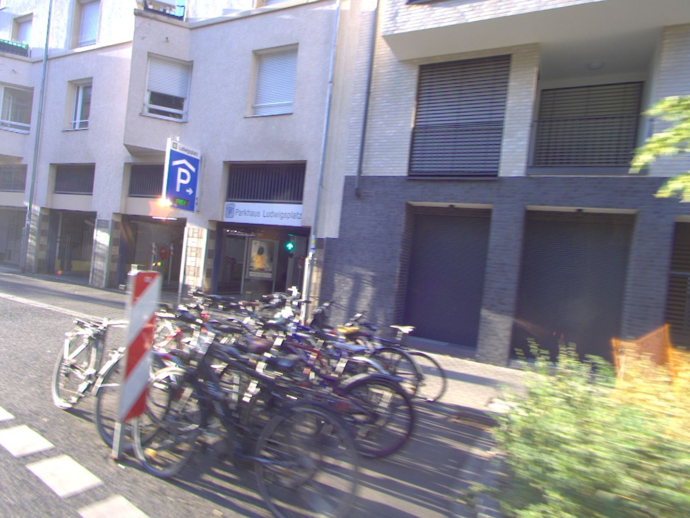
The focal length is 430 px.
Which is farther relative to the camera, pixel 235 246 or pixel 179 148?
pixel 235 246

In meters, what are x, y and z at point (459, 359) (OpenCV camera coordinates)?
(2.16, 1.85, 8.09)

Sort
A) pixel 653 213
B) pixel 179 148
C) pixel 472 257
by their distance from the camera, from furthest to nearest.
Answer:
pixel 179 148
pixel 472 257
pixel 653 213

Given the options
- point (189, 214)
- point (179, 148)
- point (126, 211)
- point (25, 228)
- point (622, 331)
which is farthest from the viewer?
point (25, 228)

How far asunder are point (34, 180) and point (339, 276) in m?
12.6

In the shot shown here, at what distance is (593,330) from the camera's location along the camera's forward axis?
7794 mm

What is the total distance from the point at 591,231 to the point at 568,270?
30.6 inches

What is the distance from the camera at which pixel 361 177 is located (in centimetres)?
925

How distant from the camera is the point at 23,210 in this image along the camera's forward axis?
1782cm

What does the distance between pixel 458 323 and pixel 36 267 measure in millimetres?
14601

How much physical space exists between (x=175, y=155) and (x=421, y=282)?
22.0ft

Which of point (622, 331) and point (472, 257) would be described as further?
point (472, 257)

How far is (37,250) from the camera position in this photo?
14792mm

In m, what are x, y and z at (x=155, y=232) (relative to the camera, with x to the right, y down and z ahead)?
(-8.60, -1.15, 19.04)

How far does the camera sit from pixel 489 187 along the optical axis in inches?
319

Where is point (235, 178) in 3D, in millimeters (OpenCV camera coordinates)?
(-3313, -2330, 12824)

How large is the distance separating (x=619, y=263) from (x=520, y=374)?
2.63 meters

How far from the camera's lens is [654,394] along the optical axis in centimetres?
378

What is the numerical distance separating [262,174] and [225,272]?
266 inches

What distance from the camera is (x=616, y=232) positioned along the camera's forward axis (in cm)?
771

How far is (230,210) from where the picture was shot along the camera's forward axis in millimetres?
11089

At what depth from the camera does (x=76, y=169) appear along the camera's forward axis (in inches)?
563

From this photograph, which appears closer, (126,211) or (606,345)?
(606,345)
